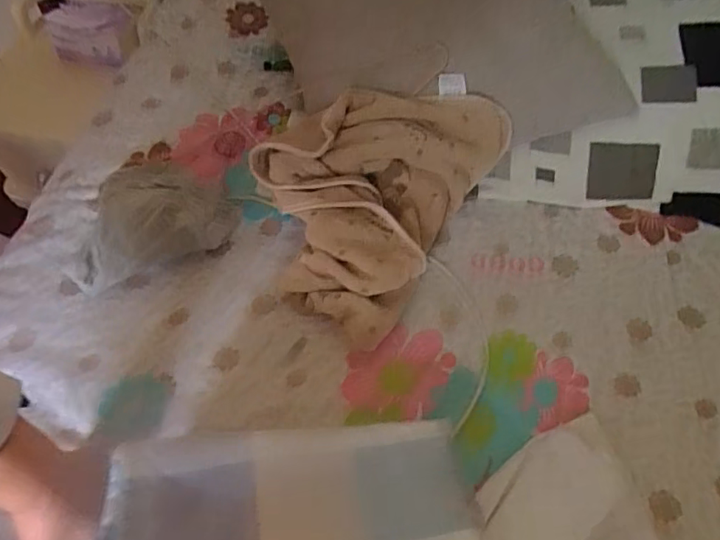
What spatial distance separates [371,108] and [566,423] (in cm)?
38.7

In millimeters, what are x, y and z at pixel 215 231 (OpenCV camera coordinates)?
(-159, -42, 620)

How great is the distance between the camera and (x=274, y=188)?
61.8cm

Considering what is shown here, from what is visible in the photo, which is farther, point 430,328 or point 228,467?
point 430,328

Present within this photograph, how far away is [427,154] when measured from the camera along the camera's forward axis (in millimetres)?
636

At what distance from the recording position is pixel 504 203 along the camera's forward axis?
716 mm

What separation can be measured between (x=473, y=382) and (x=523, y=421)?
0.058 m

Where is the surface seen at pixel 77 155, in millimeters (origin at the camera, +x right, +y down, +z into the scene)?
(-350, -143, 695)

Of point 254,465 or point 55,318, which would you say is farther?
point 55,318

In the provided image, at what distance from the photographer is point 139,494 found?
0.395 m

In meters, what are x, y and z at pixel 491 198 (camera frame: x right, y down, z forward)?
(0.167, -0.091, 0.715)

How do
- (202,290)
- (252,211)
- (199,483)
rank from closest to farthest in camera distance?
(199,483)
(202,290)
(252,211)

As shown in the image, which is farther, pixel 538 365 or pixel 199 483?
pixel 538 365

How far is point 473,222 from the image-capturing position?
69.2cm

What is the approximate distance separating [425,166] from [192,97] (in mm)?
363

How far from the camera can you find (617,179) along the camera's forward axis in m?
0.706

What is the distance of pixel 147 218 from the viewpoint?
588 mm

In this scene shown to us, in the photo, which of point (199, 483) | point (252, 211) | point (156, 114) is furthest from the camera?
point (156, 114)

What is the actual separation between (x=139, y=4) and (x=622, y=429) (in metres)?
0.973

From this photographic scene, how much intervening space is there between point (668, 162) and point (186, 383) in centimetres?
62.2

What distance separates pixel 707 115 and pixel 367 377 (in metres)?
0.532

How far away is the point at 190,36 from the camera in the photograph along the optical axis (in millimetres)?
794

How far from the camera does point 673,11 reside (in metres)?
0.775
